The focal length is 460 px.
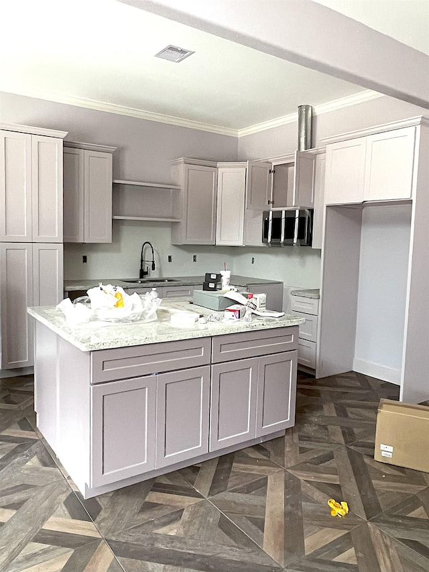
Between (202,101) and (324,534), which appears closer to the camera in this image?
(324,534)

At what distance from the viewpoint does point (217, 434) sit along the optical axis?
2.89 m

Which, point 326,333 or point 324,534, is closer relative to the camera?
point 324,534

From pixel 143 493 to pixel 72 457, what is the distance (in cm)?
45

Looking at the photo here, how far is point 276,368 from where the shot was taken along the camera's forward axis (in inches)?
123

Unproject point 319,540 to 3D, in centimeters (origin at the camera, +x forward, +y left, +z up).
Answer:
(222, -51, -124)

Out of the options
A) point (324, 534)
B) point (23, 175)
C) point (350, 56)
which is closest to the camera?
point (324, 534)

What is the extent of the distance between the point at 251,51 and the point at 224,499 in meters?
3.32

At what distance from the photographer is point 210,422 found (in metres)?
2.85

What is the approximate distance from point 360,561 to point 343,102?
4.31m

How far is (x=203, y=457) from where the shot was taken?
2.96 metres

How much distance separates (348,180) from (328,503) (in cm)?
288

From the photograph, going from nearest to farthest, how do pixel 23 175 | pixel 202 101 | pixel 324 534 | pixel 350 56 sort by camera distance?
1. pixel 324 534
2. pixel 350 56
3. pixel 23 175
4. pixel 202 101

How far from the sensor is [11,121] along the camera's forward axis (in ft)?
15.4

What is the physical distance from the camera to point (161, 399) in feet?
8.57

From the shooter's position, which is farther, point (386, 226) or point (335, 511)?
point (386, 226)

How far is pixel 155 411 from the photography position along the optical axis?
8.51 ft

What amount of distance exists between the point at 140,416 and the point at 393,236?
324 cm

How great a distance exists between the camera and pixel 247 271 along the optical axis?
20.9 ft

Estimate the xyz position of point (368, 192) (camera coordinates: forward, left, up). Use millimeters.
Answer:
(4094, -1379, 835)

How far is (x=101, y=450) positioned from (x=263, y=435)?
119cm

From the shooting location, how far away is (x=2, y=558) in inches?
80.1

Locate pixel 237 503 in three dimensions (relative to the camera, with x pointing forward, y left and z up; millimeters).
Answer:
(2523, -128, -1203)
